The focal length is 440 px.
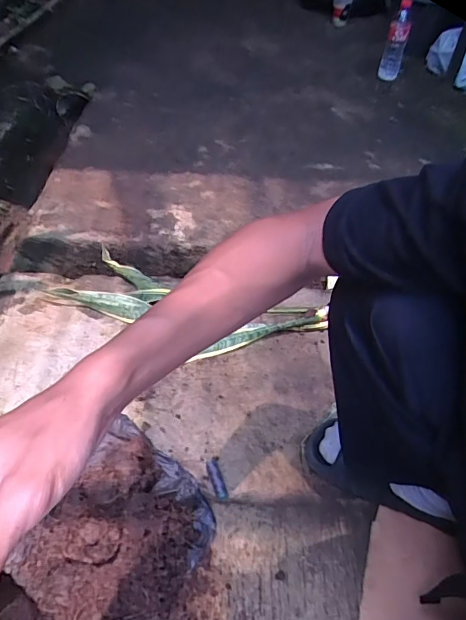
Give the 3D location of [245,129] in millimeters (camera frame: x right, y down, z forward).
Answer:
(34, -491, 1213)

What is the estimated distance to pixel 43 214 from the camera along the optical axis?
43.61 inches

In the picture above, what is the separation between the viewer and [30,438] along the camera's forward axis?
0.687 feet

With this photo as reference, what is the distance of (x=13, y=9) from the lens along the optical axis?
219.7 cm

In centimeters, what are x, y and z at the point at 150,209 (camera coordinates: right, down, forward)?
(-20.4, -24.8, 110.3)

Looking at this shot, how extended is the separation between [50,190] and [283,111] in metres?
0.673

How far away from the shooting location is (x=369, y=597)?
0.584 meters

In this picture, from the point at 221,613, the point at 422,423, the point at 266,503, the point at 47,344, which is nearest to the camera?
the point at 422,423

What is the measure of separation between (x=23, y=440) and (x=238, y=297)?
17.4 centimetres

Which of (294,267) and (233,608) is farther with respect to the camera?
(233,608)

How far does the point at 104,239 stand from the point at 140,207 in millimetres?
129

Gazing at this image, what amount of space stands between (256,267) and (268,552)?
1.539ft

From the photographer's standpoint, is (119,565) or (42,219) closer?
(119,565)

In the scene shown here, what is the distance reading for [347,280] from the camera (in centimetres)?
33.4

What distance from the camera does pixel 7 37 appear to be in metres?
1.900

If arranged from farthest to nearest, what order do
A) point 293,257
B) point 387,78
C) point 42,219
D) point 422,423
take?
point 387,78 → point 42,219 → point 422,423 → point 293,257

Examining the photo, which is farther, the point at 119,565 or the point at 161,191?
the point at 161,191

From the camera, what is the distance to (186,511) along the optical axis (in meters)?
0.639

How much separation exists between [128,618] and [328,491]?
318 millimetres

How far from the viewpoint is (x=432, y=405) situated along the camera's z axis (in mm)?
363

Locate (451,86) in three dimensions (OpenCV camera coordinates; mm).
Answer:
(633, -645, 1282)

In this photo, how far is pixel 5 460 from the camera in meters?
0.202

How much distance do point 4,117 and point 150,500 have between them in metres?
1.383
